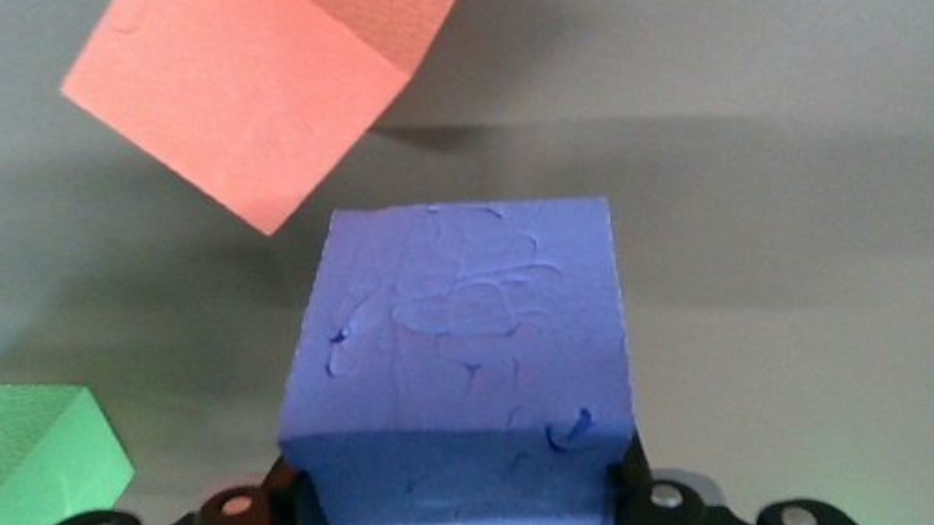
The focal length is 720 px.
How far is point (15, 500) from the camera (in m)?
0.28
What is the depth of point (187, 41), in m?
0.16
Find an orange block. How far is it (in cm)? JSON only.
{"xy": [269, 19], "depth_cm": 15.3}
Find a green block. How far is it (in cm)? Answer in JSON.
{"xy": [19, 457], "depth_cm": 29.0}
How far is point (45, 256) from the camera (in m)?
0.28
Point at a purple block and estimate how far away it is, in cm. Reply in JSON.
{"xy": [459, 413], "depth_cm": 12.2}
